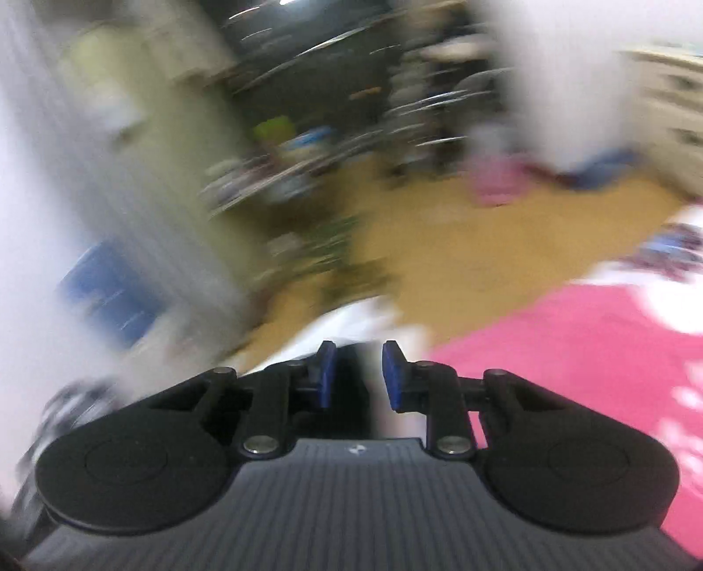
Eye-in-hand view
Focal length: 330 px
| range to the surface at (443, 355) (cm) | 31 |
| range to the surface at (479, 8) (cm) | 92 |
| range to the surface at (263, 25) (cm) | 204 |
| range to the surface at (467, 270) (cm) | 112 |
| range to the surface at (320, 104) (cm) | 246 |
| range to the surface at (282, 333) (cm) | 130 |
